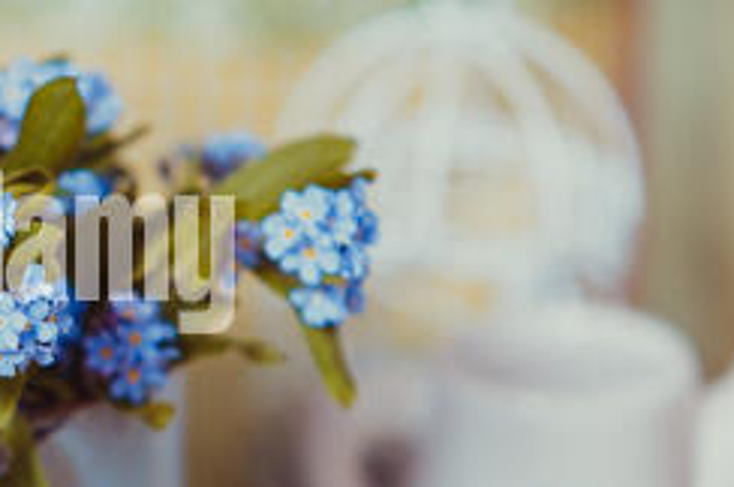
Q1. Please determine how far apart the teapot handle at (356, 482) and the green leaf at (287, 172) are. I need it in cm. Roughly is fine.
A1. 11 cm.

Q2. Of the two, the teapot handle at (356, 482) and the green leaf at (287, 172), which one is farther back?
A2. The teapot handle.

